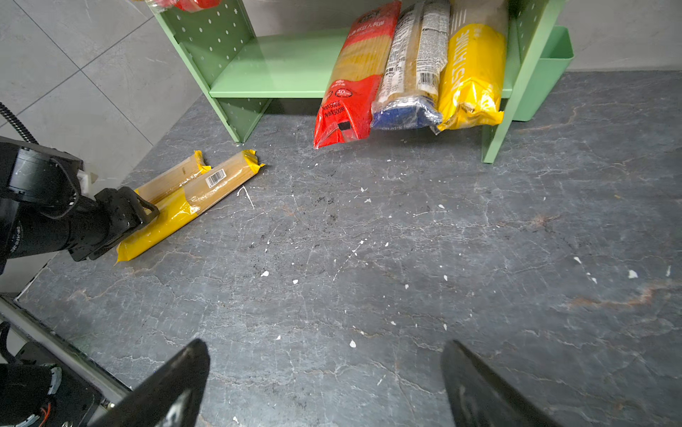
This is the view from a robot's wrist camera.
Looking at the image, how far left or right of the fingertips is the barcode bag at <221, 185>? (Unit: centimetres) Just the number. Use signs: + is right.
-19.1
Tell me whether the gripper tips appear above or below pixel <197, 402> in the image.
above
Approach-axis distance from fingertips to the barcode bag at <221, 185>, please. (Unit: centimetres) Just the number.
36.4
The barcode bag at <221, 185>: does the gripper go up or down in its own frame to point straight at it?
down
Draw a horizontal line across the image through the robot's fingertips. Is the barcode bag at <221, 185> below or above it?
above
